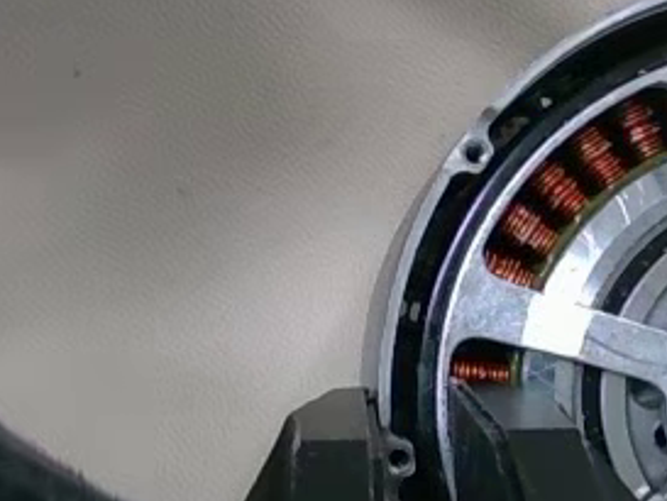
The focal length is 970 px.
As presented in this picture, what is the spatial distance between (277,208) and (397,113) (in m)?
0.023

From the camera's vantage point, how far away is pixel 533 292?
0.107 m

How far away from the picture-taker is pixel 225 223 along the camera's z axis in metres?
0.142

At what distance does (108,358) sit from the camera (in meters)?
0.139

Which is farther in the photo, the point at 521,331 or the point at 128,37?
the point at 128,37

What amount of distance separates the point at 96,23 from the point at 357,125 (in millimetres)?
42

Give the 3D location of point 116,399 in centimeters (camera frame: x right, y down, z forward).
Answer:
(-3.2, 2.2, 13.8)

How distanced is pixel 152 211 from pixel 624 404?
0.072m

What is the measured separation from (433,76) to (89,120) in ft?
0.169

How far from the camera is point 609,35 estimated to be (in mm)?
113

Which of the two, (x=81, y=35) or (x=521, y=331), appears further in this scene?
(x=81, y=35)

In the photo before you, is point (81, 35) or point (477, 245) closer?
point (477, 245)

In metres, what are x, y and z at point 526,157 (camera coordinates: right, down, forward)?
(0.022, -0.010, 0.110)

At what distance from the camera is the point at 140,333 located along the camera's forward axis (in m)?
0.139

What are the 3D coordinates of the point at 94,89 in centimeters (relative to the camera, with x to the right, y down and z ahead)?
(-3.6, -2.4, 14.4)

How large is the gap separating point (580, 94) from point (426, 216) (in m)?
0.022

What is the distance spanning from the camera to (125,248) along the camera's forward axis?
5.55 inches

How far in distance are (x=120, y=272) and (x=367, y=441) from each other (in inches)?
2.69

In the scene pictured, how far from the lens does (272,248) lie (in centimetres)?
14.1

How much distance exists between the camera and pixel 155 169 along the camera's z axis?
0.468 ft

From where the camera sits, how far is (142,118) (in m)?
0.144
